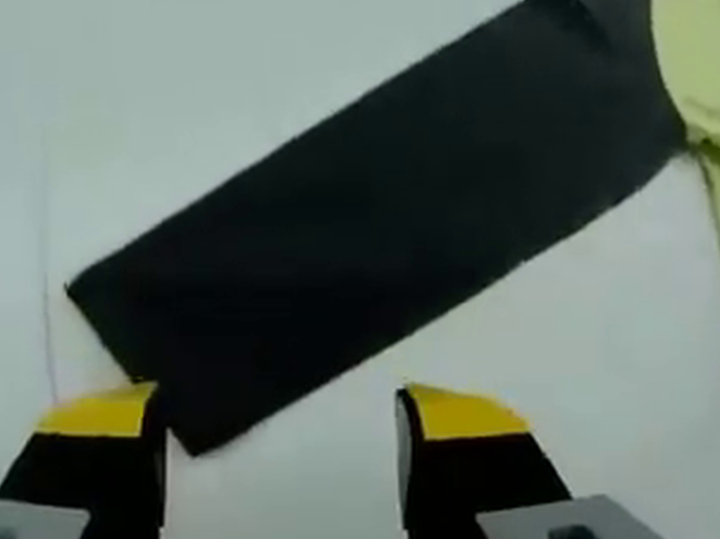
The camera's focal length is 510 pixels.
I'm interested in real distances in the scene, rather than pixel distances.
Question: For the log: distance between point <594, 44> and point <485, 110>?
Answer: 10.8 cm

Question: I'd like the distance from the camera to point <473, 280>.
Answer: 21.3 cm

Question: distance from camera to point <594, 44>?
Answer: 26.7 cm

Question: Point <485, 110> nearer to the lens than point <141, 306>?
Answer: no

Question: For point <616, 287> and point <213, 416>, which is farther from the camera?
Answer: point <616, 287>

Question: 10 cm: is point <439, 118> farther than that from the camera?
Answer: yes

